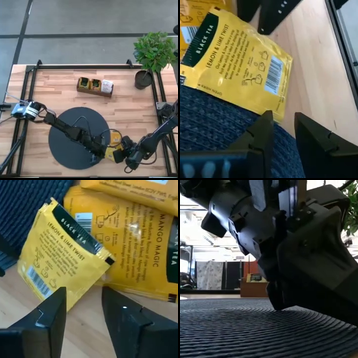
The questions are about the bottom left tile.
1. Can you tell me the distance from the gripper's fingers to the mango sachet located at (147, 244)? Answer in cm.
5.0 centimetres.
